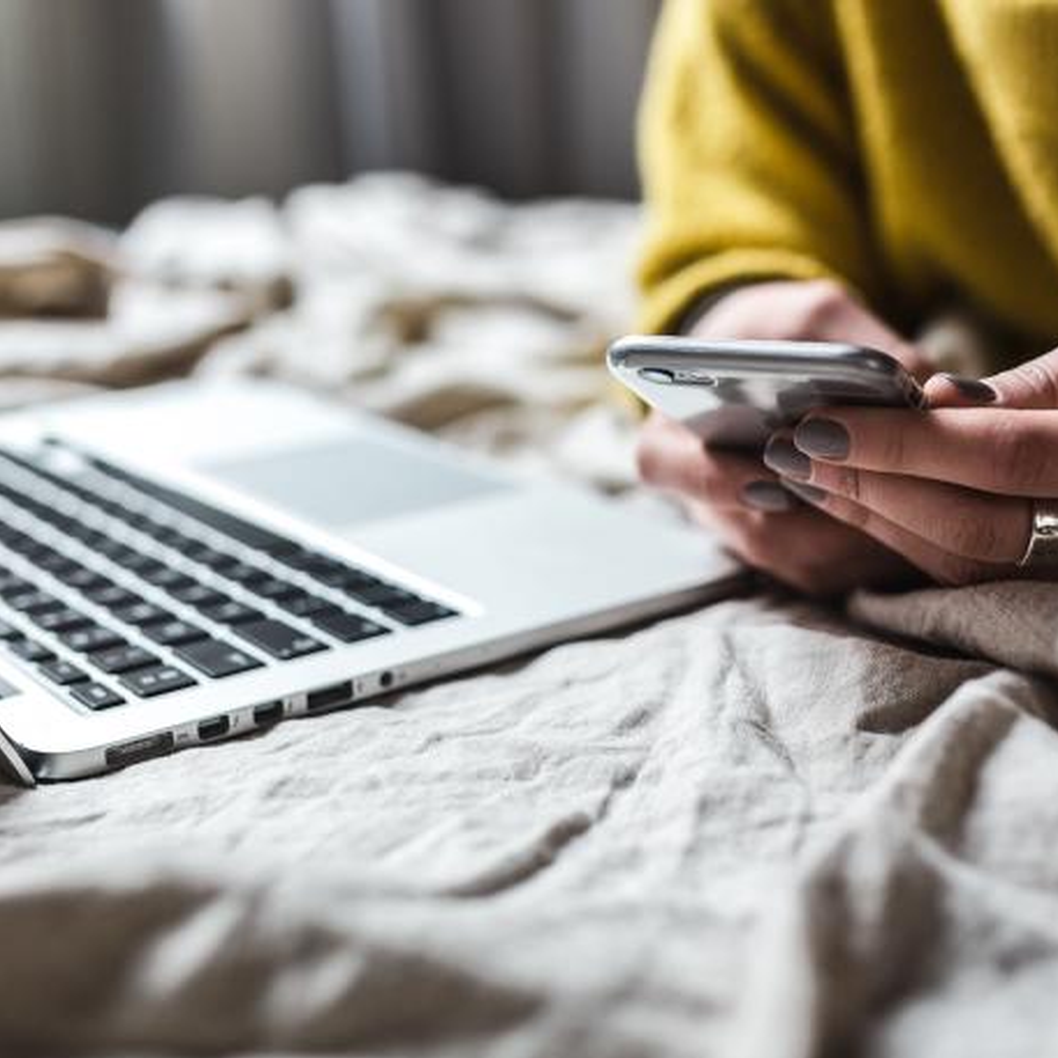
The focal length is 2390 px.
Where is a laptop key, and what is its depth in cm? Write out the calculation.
Location: (278, 640)
Endpoints: (237, 628), (325, 649)
Size in the image = √((325 - 237)² + (649 - 628)²) = 90 px
True size ≈ 2.0 cm
Depth = focal length × true size / size in the image = 2390 × 2.0 / 90 = 53.1 cm
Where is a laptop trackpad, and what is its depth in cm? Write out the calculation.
Location: (348, 480)
Endpoints: (197, 468), (503, 485)
Size in the image = √((503 - 197)² + (485 - 468)²) = 306 px
True size ≈ 8.5 cm
Depth = focal length × true size / size in the image = 2390 × 8.5 / 306 = 66.4 cm
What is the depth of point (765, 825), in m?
0.455
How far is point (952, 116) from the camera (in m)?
0.746
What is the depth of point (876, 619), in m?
0.543
